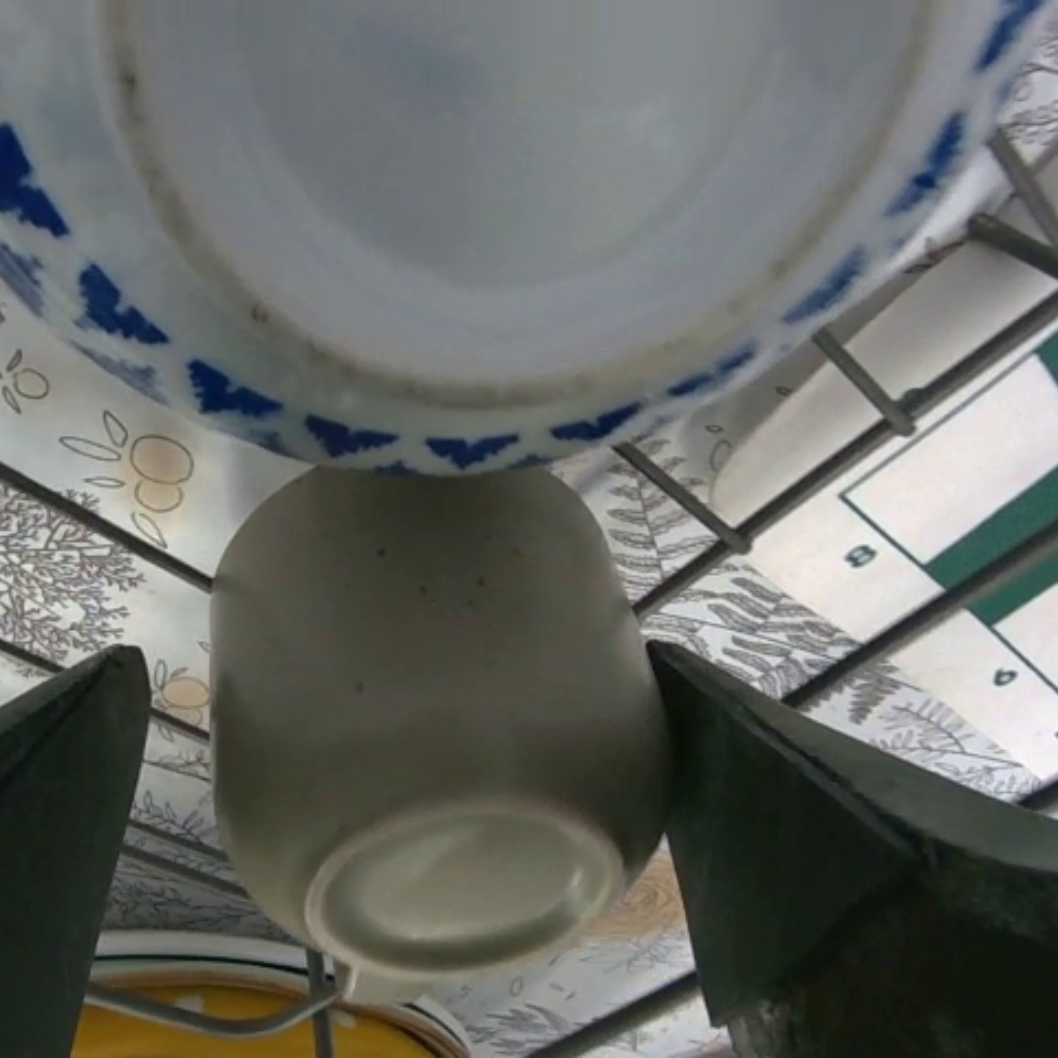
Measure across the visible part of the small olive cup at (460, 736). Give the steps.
Real size ≈ 5.5 cm
Endpoints: (212, 736), (668, 736)
Size in pixels = 668 − 212 = 456 px
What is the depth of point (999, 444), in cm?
17.8
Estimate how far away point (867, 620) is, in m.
0.207
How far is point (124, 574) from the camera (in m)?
0.181
